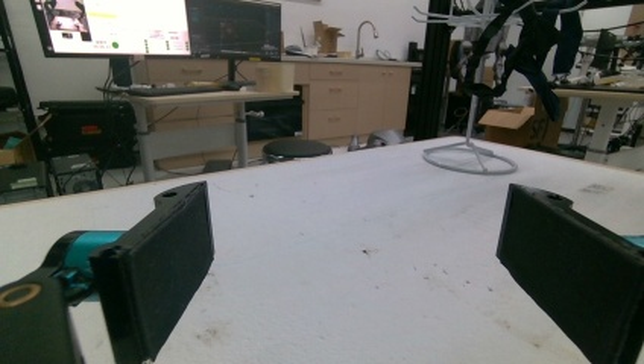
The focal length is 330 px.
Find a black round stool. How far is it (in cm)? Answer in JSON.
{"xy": [284, 149], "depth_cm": 147.7}
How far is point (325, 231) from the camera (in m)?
0.289
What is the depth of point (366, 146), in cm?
270.4
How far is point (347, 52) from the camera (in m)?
3.242
